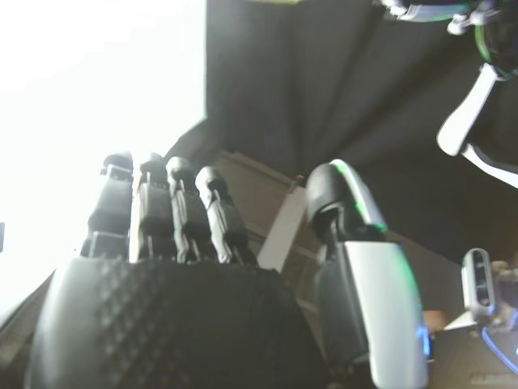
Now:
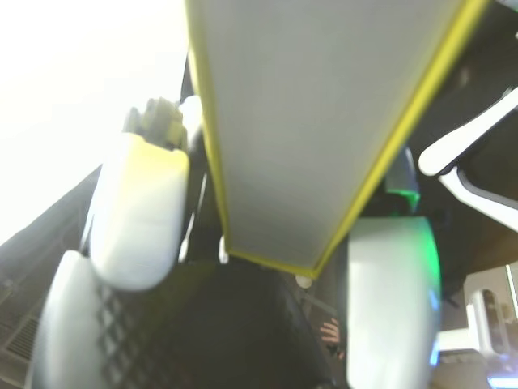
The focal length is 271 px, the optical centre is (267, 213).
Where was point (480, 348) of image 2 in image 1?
[469, 304]
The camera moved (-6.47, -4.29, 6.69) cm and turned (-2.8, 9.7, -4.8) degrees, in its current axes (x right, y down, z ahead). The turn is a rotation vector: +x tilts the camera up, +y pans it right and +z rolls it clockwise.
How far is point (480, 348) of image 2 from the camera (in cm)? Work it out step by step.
Match in image 1: (469, 304)
Lens distortion: too large to triangulate
Depth by eye ≈ 30.4 cm
